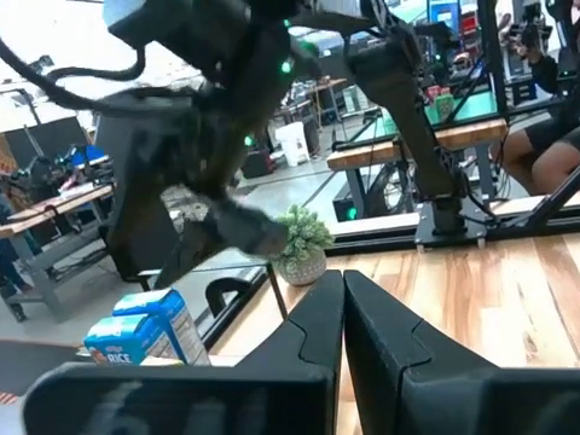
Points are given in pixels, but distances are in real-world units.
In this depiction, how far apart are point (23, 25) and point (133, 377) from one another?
5344mm

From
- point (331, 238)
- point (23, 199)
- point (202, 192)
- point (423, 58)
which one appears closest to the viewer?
point (202, 192)

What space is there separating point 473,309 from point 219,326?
41.2 centimetres

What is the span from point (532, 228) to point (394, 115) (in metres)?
0.337

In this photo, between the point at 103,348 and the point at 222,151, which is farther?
the point at 103,348

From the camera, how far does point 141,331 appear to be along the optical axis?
0.414m

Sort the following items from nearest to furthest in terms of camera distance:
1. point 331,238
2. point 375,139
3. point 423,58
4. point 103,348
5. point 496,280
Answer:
point 103,348
point 423,58
point 496,280
point 331,238
point 375,139

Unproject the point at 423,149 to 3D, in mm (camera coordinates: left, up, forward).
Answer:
(-211, 108, 610)

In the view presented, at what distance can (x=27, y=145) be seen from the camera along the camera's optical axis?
4004mm

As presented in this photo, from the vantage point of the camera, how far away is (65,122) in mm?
4258

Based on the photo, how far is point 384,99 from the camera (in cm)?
53.8

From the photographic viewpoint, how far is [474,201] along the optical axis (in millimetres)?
717

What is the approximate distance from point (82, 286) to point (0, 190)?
3.672 feet

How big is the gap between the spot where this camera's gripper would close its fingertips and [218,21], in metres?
0.197

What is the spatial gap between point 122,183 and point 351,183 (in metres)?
1.660

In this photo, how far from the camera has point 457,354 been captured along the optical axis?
6.1 centimetres

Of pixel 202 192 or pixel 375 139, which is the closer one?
pixel 202 192

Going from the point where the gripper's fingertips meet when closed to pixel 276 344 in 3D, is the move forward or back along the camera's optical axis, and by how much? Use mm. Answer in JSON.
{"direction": "back", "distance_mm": 45}

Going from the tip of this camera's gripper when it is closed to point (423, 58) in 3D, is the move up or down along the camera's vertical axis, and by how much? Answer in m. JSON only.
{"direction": "up", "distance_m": 0.222}

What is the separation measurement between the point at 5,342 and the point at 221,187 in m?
3.807

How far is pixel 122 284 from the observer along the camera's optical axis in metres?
3.672

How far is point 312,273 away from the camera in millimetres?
734

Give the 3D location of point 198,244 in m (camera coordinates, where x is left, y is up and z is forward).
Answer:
(0.067, -0.020, 0.291)

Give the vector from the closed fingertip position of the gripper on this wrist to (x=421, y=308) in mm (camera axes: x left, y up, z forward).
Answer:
(-181, -117, 468)

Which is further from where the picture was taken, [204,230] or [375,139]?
[375,139]

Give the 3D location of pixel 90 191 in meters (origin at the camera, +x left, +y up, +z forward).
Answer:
(1.798, 0.234, 3.603)

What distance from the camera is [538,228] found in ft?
2.169
